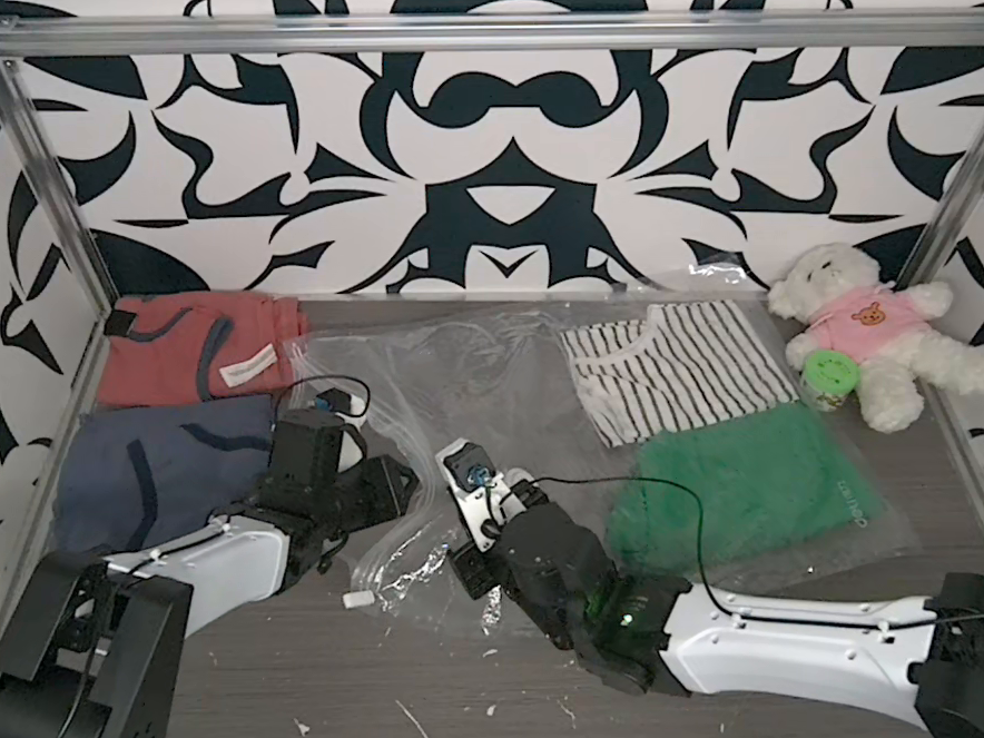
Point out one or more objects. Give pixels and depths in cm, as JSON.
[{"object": "red tank top", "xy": [175, 348], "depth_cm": 113.0}, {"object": "green folded garment", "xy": [778, 482], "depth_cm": 100.7}, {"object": "black white striped shirt", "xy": [671, 367], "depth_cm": 112.8}, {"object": "white teddy bear pink shirt", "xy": [846, 305], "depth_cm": 111.7}]
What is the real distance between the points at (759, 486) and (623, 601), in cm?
42.6
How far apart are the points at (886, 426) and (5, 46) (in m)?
1.100
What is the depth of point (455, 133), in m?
1.057
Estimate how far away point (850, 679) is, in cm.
49.6
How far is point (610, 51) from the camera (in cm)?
98.3
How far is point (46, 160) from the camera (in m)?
1.054
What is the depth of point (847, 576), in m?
0.951
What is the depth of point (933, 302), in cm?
109.6
